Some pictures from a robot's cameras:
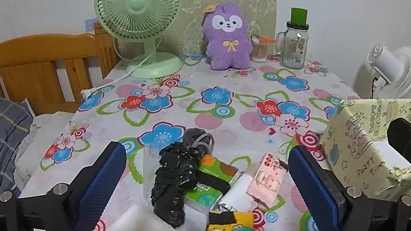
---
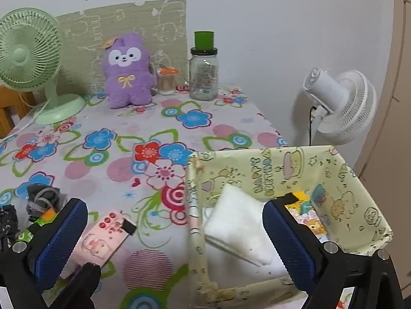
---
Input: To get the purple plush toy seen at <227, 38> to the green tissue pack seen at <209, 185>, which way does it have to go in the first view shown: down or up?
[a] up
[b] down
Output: b
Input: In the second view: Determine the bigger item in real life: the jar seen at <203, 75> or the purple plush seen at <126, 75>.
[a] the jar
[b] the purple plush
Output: b
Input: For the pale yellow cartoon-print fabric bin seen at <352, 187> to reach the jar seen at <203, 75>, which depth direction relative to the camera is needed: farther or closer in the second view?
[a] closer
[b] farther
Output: b
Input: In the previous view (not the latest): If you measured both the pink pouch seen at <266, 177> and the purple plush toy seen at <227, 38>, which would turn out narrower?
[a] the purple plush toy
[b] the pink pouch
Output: b
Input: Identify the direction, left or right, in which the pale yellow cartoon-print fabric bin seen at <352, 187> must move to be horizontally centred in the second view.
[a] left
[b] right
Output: a
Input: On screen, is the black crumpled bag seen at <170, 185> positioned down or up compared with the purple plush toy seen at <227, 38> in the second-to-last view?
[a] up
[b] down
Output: b
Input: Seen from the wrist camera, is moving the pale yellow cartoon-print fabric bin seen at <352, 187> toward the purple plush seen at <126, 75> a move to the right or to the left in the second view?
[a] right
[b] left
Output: b
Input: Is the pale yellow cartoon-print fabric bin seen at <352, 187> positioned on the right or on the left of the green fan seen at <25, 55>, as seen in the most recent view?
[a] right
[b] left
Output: a
